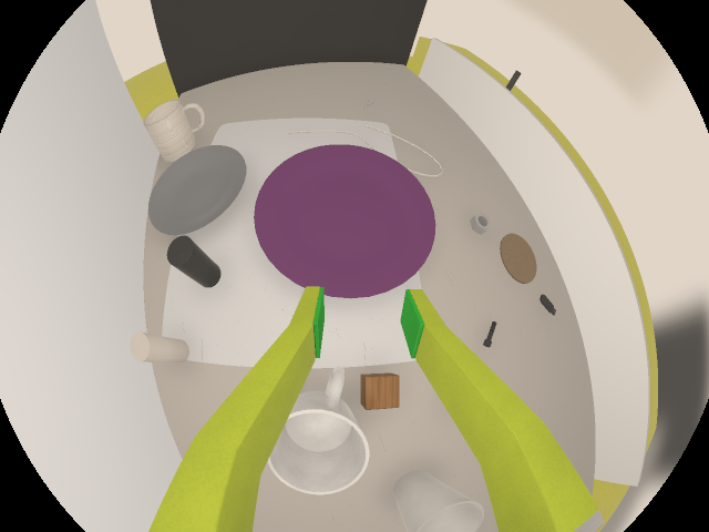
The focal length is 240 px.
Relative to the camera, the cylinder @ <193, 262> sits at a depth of 21 cm.
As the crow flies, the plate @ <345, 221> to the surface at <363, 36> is 67 cm.
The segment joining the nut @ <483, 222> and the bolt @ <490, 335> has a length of 20 cm.
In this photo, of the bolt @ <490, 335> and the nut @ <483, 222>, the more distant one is the nut.
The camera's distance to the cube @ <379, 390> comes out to 23 cm.
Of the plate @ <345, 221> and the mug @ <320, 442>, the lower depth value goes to the mug.
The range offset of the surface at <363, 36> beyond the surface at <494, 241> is 11 cm.
